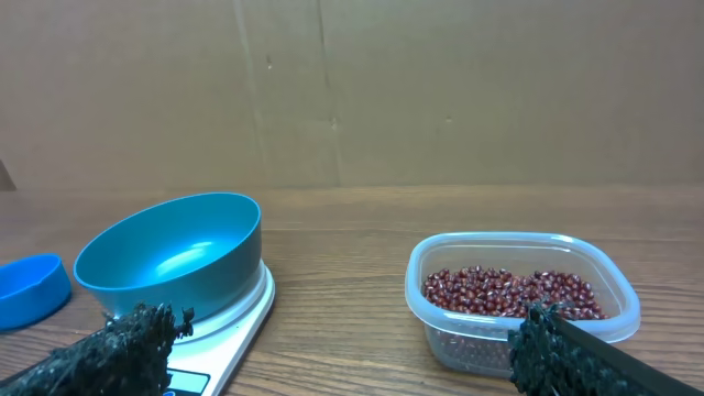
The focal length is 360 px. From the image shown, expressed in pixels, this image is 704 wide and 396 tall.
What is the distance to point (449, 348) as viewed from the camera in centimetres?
26.6

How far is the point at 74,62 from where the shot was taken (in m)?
0.674

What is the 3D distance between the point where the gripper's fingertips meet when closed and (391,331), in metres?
0.258

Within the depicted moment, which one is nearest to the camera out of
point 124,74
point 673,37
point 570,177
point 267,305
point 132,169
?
point 267,305

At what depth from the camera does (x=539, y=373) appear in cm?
8.7

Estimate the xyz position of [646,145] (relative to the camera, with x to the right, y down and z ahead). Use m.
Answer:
(0.438, -0.075, 0.521)

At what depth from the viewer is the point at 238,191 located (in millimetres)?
694

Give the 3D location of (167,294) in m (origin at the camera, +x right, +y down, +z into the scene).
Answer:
(-0.142, 0.077, 0.278)

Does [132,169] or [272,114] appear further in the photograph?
[132,169]

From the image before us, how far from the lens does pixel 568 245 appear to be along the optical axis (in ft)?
1.015

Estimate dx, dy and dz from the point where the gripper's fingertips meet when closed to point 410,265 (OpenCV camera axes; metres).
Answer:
(0.053, 0.024, 0.208)

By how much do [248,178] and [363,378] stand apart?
49.2 cm

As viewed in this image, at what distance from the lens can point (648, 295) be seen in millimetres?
336

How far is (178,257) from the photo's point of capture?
1.338ft

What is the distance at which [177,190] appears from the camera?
0.731 m

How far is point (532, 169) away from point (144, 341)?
0.603m

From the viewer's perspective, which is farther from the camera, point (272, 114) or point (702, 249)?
point (272, 114)

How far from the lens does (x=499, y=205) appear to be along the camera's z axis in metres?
0.529

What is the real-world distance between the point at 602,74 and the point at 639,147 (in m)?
0.128

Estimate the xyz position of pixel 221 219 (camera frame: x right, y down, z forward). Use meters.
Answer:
(-0.149, 0.027, 0.417)

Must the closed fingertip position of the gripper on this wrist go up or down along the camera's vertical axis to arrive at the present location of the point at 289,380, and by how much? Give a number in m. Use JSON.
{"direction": "down", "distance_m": 0.119}

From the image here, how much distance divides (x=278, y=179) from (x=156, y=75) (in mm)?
291

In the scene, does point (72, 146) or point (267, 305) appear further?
point (72, 146)

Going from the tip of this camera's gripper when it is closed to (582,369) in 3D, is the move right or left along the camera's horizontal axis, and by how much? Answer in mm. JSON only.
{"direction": "right", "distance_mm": 48}

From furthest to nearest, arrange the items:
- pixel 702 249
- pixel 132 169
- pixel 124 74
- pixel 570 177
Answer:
pixel 132 169 → pixel 124 74 → pixel 570 177 → pixel 702 249

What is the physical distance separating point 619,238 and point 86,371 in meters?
0.515

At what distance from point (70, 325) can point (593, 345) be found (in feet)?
1.613
